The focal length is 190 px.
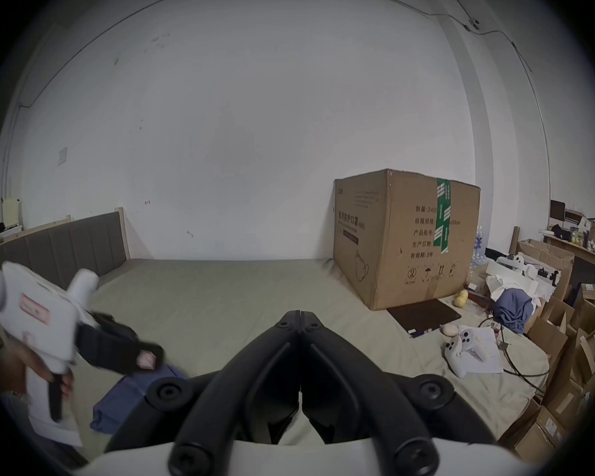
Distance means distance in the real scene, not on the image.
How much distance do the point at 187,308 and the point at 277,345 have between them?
69.3 centimetres

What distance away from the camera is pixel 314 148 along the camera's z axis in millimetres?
1056

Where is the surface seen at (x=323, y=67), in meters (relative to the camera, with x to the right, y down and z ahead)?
(0.174, -1.120, 0.913)

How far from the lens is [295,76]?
0.923m

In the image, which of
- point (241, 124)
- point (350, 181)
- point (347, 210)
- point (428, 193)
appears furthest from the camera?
point (241, 124)

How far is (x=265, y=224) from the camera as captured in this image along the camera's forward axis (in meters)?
1.138

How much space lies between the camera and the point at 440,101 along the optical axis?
0.986 metres

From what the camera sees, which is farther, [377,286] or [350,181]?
[350,181]

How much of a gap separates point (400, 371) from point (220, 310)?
1.967 feet

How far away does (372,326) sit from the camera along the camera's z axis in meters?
0.540

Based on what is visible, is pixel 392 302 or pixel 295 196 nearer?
pixel 392 302

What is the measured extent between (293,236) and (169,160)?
95.6 centimetres

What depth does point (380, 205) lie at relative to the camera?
58.4 cm

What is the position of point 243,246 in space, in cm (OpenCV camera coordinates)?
(-33.7, 5.6, 115.3)

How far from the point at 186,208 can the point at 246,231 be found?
427 mm

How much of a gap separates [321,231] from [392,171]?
27.29 inches

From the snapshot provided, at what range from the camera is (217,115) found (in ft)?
3.109

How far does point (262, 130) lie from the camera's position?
3.286ft

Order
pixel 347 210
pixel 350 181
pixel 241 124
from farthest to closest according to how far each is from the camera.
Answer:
1. pixel 241 124
2. pixel 347 210
3. pixel 350 181

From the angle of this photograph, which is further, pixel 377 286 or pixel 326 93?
pixel 326 93

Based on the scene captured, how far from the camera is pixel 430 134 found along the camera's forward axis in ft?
3.502

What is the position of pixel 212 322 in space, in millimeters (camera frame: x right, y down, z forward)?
(-276, 278, 543)

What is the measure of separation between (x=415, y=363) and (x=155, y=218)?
151.7cm
